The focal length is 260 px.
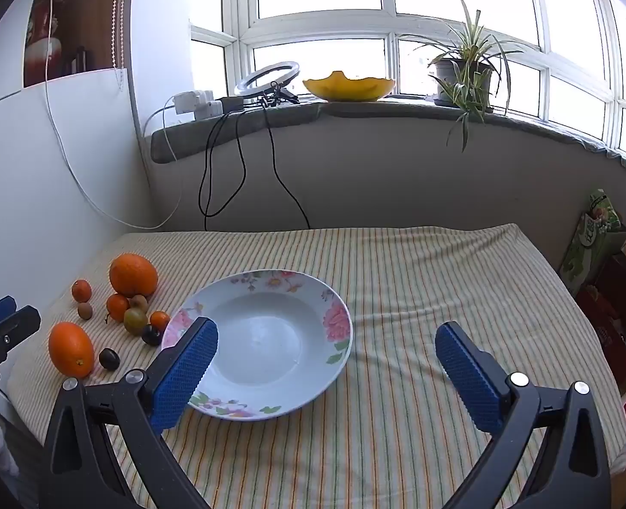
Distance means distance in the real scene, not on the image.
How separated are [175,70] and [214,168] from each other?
0.419 m

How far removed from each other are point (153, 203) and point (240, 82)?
559 mm

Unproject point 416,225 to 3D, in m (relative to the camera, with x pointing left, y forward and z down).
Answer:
(-0.225, 0.539, -0.062)

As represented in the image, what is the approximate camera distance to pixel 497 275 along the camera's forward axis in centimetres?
28.5

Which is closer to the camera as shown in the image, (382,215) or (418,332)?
(418,332)

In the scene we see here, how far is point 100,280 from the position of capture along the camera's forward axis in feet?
1.159

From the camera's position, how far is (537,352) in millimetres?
180

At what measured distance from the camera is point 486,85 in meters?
0.298

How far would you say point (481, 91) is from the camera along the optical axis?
294mm

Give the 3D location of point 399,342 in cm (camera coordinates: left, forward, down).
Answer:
(-8.1, 23.3, 8.4)

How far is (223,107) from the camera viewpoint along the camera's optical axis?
1.678 ft

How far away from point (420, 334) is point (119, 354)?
33.0 cm

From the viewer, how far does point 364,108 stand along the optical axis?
0.429m

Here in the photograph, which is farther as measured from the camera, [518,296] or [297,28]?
[297,28]

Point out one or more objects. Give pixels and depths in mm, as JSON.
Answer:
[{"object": "table", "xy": [408, 276], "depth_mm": 311}, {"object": "floral plate", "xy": [279, 409], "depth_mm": 157}]

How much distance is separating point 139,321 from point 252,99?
74.4 centimetres

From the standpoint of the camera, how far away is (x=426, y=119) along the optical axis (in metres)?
0.417

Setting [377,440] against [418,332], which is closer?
[377,440]
